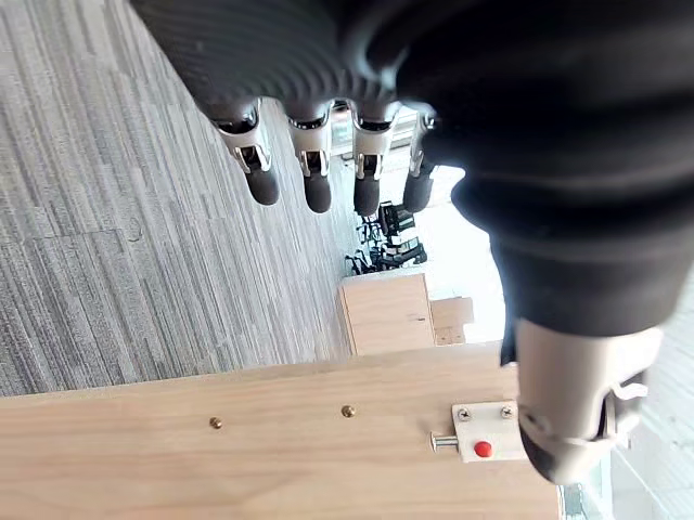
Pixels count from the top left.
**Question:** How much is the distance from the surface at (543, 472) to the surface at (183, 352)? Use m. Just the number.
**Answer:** 1.147

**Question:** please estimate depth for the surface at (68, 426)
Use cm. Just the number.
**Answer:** 30.5

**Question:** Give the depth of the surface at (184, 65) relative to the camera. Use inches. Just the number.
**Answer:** 2.7

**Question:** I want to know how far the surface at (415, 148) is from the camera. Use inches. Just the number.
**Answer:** 5.0

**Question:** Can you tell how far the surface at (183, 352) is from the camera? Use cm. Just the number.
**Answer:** 103.6

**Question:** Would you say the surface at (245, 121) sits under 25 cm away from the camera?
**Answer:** Yes.

